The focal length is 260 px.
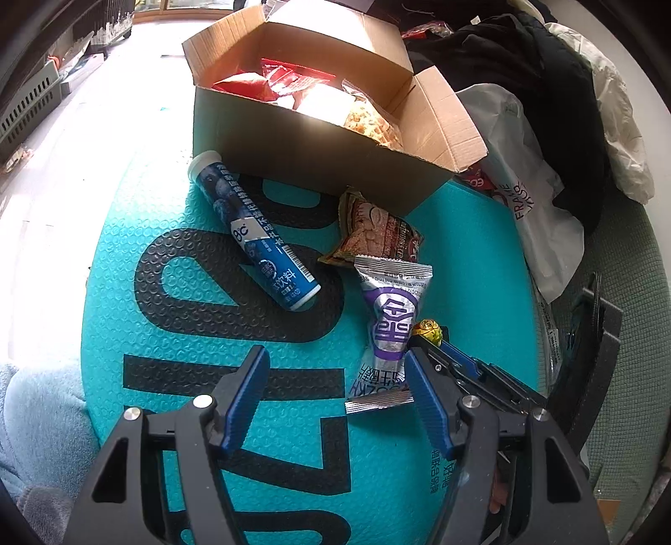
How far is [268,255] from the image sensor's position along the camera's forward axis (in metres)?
0.17

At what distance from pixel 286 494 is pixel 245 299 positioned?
0.513 feet

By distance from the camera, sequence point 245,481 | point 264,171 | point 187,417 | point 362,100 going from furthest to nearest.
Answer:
point 362,100 → point 264,171 → point 245,481 → point 187,417

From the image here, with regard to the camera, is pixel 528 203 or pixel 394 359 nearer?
pixel 394 359

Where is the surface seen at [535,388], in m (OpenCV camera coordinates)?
(0.338, 0.177, 0.308)

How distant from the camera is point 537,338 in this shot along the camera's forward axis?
34.7 cm

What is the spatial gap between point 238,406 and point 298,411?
0.11 m

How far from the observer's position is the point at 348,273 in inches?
8.91

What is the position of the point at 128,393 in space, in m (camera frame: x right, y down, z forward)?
(-0.145, 0.077, 0.125)

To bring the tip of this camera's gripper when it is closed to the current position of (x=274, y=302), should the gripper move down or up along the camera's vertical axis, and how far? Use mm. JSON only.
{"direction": "up", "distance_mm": 21}

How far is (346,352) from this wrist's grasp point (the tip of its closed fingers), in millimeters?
77

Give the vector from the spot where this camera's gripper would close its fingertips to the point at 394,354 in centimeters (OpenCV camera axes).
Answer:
(4.1, 1.5, 4.0)

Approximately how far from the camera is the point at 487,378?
181mm

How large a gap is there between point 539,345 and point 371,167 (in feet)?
1.41

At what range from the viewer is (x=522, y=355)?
309 millimetres

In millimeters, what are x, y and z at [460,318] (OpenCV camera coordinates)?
(145, 41, 270)

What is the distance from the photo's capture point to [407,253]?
0.22 meters

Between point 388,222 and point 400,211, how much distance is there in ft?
0.17

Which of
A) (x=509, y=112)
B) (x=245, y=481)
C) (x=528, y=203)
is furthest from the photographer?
(x=528, y=203)

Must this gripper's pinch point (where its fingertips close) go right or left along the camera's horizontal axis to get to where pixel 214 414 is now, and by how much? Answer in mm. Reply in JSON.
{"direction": "left", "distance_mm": 38}

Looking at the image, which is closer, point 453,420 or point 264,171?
point 453,420

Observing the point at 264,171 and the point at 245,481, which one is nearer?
the point at 245,481

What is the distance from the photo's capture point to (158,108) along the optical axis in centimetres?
18.9

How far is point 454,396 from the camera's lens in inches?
2.99

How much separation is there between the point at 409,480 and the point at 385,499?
0.100ft

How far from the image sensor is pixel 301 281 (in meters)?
0.18

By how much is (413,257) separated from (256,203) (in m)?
0.15
